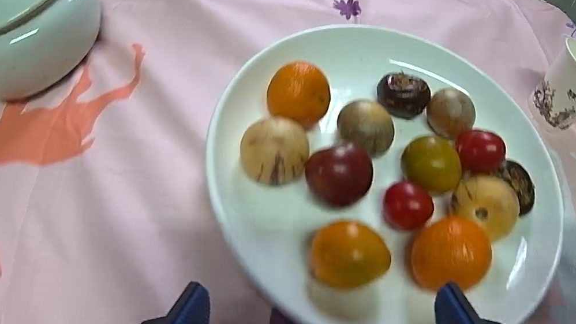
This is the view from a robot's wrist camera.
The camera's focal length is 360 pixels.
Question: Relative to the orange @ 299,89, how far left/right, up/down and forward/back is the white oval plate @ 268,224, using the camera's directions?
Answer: left by 18 mm; down by 84 mm; back by 8 mm

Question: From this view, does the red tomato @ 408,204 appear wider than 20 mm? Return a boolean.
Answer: true

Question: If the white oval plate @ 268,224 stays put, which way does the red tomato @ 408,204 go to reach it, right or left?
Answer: left

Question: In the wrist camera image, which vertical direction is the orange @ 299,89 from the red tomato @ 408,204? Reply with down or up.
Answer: up

